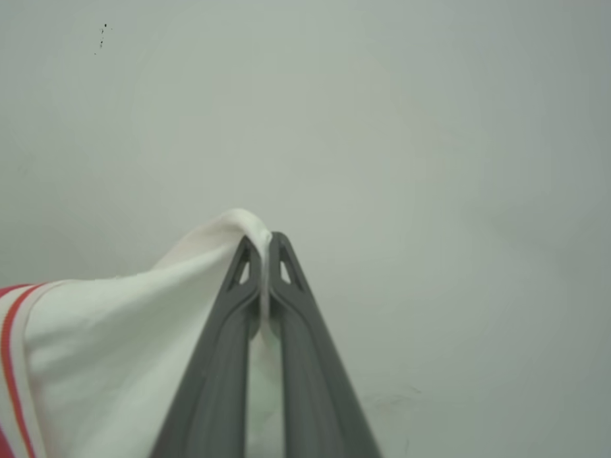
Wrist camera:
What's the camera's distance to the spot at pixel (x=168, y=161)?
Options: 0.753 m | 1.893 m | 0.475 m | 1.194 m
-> 0.475 m
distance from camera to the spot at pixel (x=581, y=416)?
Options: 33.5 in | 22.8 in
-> 22.8 in
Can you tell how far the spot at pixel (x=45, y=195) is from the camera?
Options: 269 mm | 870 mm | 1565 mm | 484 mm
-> 484 mm
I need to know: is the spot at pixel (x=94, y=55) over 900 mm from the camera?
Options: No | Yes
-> No
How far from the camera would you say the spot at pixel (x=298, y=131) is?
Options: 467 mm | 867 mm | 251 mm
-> 467 mm
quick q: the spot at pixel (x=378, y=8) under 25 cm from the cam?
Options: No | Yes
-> No
